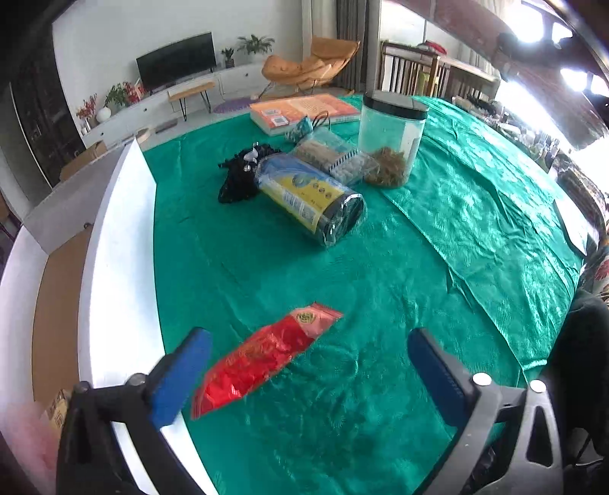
- Give me the range from the camera to the point at (x=194, y=426).
A) 591 mm B) 281 mm C) 64 mm D) 134 mm
- D)
- i need the depth for the point at (x=319, y=65)
A) 1424 mm B) 2824 mm
- A)
- Which has the lower depth value, the point at (x=370, y=201) or the point at (x=307, y=121)?
A) the point at (x=370, y=201) B) the point at (x=307, y=121)
- A)
- What is the distance between the camera and the point at (x=458, y=135)?
A) 416 mm B) 585 mm
- A)
